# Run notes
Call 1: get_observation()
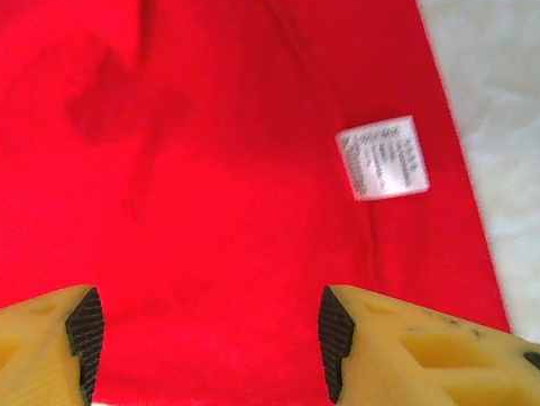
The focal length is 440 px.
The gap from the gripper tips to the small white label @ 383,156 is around 13.7cm.
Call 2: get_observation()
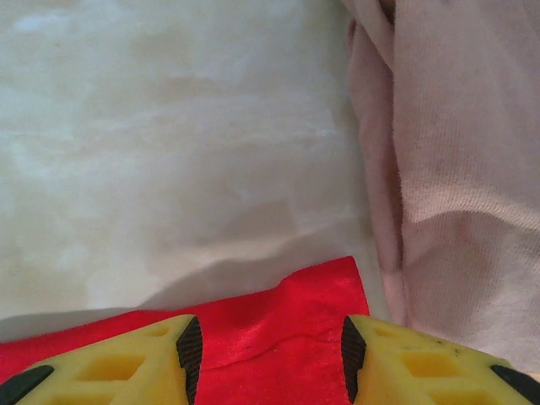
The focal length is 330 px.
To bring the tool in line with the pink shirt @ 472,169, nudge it right.
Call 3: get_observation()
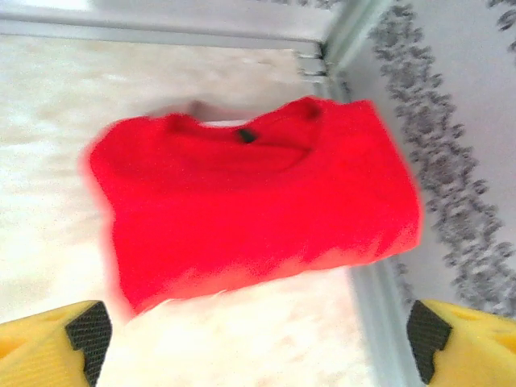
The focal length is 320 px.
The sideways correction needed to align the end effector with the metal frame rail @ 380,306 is 13.6cm to the right.
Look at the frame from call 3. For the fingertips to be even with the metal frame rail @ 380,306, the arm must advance 19.3cm.
